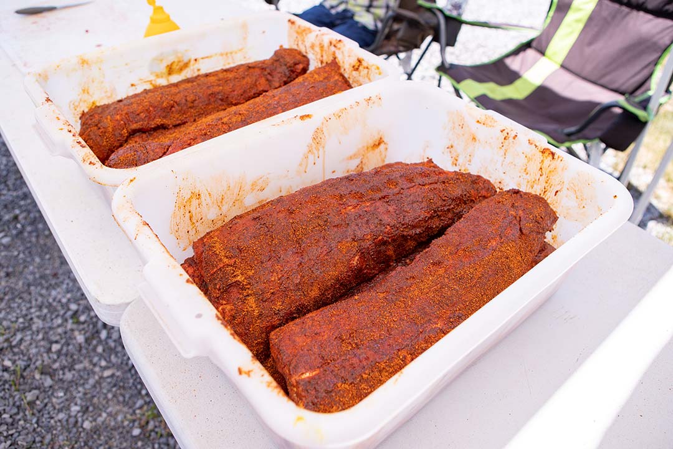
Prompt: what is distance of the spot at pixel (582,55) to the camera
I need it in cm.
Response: Somewhere near 116.2 centimeters.

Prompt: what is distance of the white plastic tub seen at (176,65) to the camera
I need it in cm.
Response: Somewhere near 83.1 centimeters.

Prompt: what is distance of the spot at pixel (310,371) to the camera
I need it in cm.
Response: Somewhere near 50.4 centimeters.

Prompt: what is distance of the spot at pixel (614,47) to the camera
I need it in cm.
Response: Somewhere near 112.1 centimeters.

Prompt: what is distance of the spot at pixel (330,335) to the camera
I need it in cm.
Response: Somewhere near 52.3 centimeters.

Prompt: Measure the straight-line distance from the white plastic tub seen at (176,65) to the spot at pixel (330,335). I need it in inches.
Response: About 19.7 inches.

